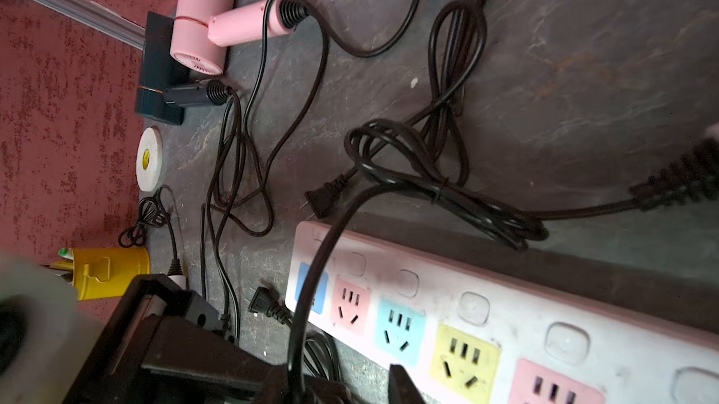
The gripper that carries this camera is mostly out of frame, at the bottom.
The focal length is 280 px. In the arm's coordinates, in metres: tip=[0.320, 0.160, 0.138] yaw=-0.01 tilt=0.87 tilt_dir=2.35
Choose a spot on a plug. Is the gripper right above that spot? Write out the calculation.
Plug: at (323, 197)
Where the gripper would land: (441, 329)
Error right in the image ≈ -0.109 m
Error up in the image ≈ 0.091 m
Image right, in the arm's axes = (cos(yaw), sin(yaw)) = (cos(-0.01), sin(-0.01)) = (1.000, -0.010)
Image up, in the arm's axes = (-sin(yaw), cos(yaw)) = (0.010, 1.000)
Move = error right * image right + error up * image up = -0.109 * (1.000, -0.010) + 0.091 * (0.010, 1.000) = (-0.108, 0.092) m
New position = tip + move = (0.320, 0.160) + (-0.108, 0.092) = (0.212, 0.252) m
Length of the move = sqrt((-0.108)^2 + 0.092^2) = 0.142 m
Lined up (within 0.02 m)? 0.142 >= 0.02, so no
